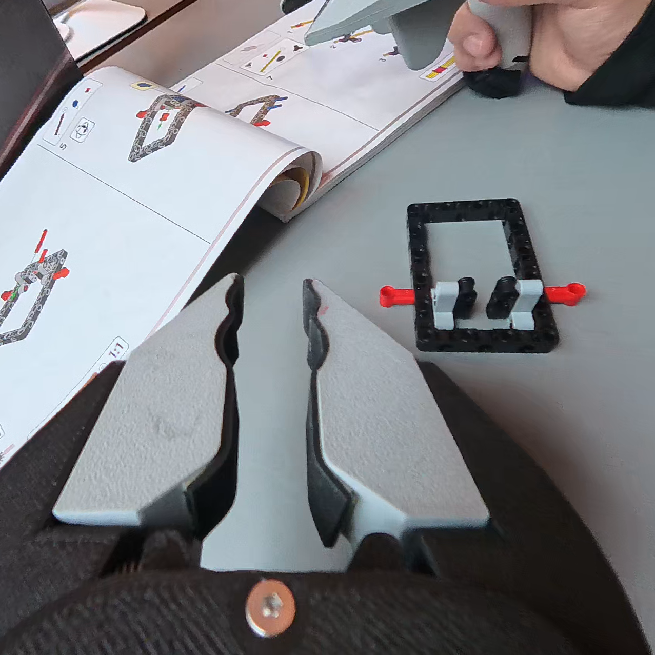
The distance between the camera and the spot at pixel column 12, row 439 comes out to 18 cm.
In the depth comparison of the spot at pixel column 596, row 470 and the spot at pixel column 480, row 122, the closer one is the spot at pixel column 596, row 470.
From the viewpoint of this photo, the spot at pixel column 214, row 312 is 11 cm away.
Of the spot at pixel column 314, row 73 and the spot at pixel column 290, row 339, the one nearer the lens is the spot at pixel column 290, row 339.
The camera sees the spot at pixel column 587, row 176 at a depth of 24 cm.
